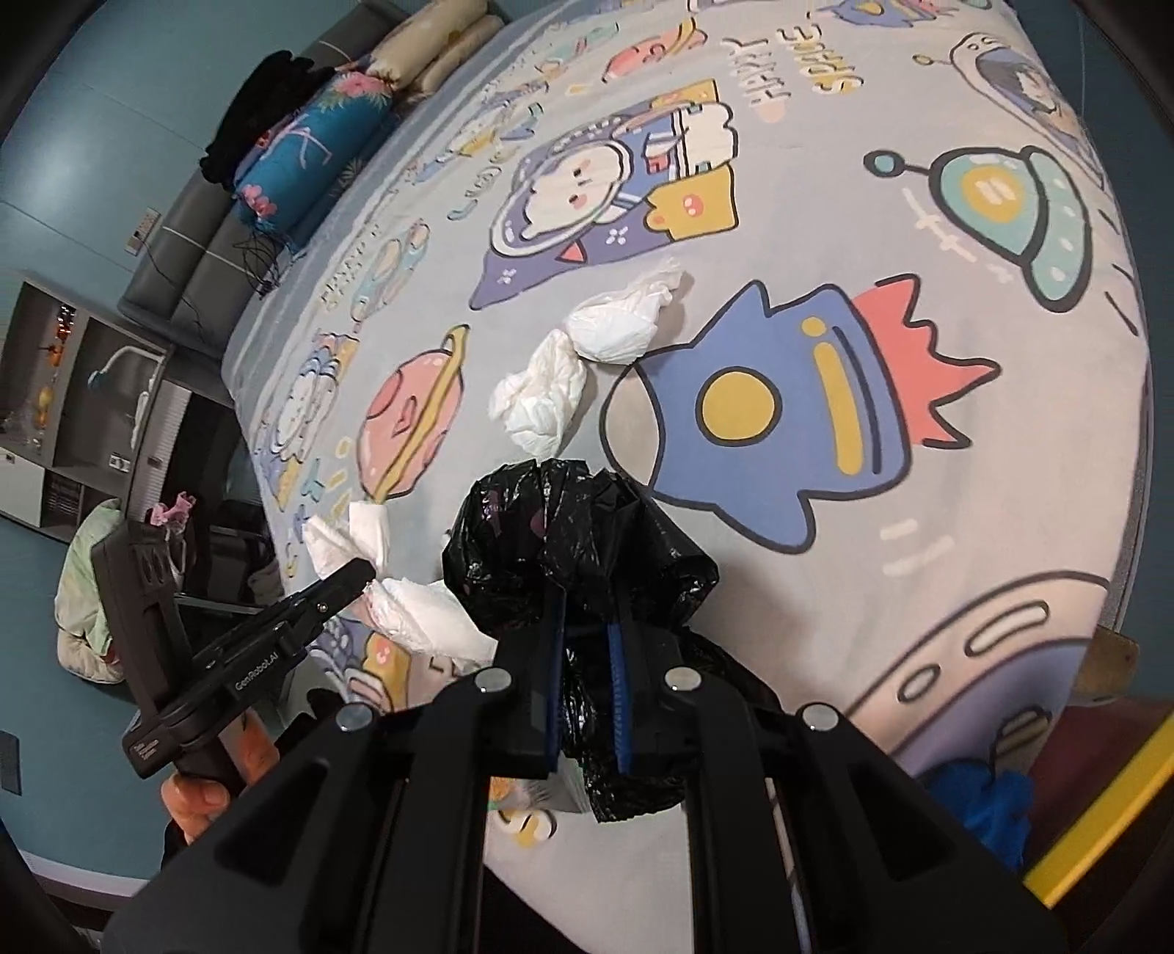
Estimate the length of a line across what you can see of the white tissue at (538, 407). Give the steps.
Real size: about 6.2 cm
Endpoints: (510, 436), (582, 364)
Size in the image = sqrt((582 - 510)^2 + (436 - 364)^2) = 102 px
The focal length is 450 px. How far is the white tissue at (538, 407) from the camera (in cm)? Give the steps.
Depth = focal length * real size / size in the image = 450 * 6.2 / 102 = 27.4 cm
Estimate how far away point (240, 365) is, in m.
1.07
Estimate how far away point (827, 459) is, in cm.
18.2
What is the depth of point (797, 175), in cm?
22.7
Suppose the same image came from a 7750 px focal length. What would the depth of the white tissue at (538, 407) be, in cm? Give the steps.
Depth = focal length * real size / size in the image = 7750 * 6.2 / 102 = 471.1 cm
